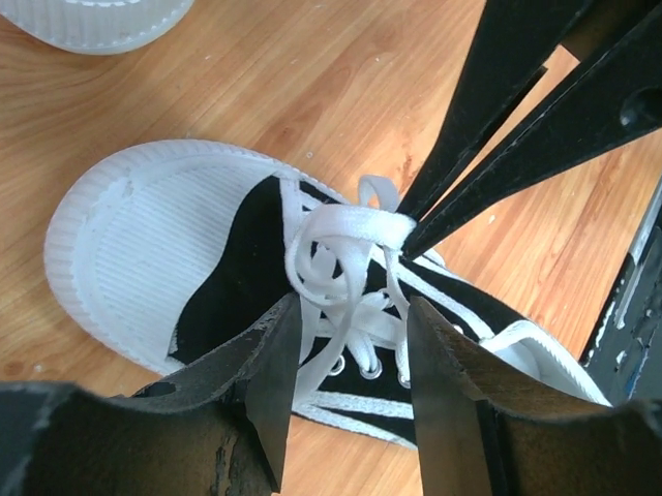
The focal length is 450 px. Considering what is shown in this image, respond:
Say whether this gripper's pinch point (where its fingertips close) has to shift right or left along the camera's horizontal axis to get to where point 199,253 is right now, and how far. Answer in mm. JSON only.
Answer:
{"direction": "left", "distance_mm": 53}

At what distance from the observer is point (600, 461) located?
38 mm

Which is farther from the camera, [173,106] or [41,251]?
[173,106]

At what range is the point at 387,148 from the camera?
0.242 metres

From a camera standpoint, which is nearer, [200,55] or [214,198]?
[214,198]

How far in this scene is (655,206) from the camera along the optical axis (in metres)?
0.381

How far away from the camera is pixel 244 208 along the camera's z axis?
0.163m

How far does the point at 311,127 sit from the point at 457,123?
0.127m

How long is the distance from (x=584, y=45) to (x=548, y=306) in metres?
0.260

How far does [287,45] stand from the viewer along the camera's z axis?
8.48 inches

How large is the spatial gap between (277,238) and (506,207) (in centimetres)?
18.1

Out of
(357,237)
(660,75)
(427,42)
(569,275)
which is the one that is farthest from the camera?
(569,275)

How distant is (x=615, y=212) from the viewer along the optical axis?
0.350 m

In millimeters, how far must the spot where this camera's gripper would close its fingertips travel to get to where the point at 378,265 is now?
35

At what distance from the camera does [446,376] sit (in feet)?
0.280

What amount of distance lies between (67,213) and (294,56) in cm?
12.6

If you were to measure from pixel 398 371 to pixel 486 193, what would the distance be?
8.3cm

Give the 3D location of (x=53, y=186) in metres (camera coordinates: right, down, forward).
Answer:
(-0.102, -0.023, 0.170)

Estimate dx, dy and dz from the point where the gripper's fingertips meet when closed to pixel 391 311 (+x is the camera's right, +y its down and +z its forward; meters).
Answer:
(0.016, 0.006, 0.025)

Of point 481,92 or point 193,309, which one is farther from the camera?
point 193,309

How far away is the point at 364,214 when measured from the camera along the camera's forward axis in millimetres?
124

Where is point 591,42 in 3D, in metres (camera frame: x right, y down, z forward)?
(0.049, -0.039, 0.081)

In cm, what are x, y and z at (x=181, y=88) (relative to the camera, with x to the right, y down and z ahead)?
(-6.3, -6.7, 19.2)

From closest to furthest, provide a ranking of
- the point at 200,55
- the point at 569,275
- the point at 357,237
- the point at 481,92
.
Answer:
1. the point at 481,92
2. the point at 357,237
3. the point at 200,55
4. the point at 569,275

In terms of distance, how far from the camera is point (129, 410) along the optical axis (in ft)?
0.137

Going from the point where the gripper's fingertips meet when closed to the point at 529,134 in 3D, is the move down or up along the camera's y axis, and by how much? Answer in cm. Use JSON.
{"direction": "up", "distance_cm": 4.3}

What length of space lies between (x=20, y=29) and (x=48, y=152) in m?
0.044
